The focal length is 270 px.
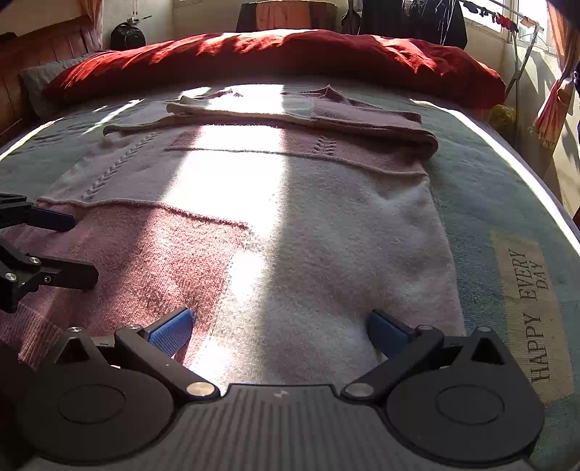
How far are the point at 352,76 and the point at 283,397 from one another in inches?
30.20

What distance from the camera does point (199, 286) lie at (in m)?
0.154

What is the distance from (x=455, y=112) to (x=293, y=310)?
2.127ft

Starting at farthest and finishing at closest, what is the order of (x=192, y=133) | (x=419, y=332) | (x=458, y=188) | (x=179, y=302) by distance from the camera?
(x=192, y=133), (x=458, y=188), (x=179, y=302), (x=419, y=332)

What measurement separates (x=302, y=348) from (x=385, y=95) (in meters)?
0.602

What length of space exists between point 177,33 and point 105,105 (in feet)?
7.117

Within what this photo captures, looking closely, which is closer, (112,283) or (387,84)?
(112,283)

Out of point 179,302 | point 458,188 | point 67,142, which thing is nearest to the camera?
point 179,302

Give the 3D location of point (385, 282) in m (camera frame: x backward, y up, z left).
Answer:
(-0.155, -0.021, -0.063)

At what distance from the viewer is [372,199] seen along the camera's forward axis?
0.214m

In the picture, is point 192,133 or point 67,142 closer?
point 192,133

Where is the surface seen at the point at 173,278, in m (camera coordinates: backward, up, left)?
(-0.157, -0.018, 0.066)

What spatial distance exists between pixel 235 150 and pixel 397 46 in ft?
2.403

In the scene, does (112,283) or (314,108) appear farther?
(314,108)

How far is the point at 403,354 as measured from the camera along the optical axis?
71mm

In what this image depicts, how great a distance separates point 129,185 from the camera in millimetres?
229

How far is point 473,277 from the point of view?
158 millimetres

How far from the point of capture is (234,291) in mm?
152

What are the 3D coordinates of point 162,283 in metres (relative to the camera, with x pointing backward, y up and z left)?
(-0.154, -0.021, 0.072)

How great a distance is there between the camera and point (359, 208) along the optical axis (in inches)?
8.10

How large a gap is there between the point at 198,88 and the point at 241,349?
0.667 m

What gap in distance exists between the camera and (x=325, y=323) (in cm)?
13.9

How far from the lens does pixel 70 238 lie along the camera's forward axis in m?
0.182
